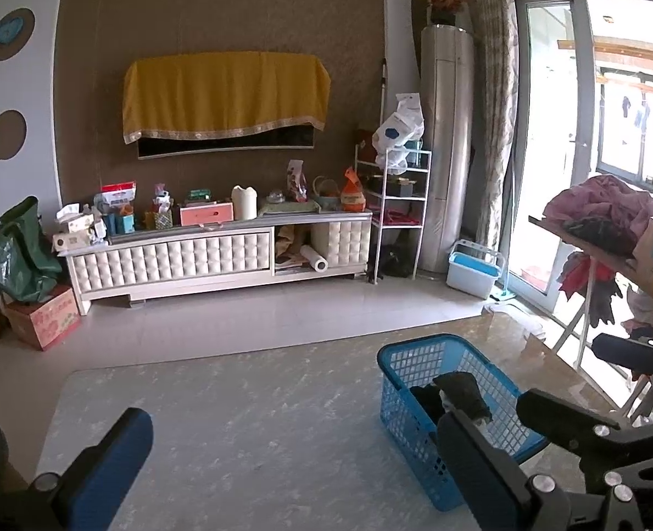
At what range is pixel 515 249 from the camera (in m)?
2.039

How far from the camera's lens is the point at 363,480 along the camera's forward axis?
39.0 centimetres

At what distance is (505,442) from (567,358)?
1.320m

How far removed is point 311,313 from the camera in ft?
5.313

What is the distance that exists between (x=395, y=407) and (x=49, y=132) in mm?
2059

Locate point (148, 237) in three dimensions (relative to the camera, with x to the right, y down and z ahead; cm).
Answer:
(-83.1, -15.3, 143.2)

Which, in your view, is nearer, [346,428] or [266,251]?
[346,428]

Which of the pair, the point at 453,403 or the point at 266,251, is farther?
the point at 266,251

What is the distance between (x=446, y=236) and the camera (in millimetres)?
2029

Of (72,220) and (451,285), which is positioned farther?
(451,285)

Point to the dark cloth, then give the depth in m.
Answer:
(463, 391), 0.394 m

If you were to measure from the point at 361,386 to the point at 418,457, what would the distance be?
21.6 cm

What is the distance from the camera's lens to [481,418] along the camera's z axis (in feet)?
1.177

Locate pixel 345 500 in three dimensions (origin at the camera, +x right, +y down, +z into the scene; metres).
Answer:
(0.033, 0.300, 0.359)

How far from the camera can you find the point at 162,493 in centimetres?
33.0

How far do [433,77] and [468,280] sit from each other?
124.1 cm

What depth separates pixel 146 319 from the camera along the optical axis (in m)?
1.439

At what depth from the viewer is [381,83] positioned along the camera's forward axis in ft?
6.231
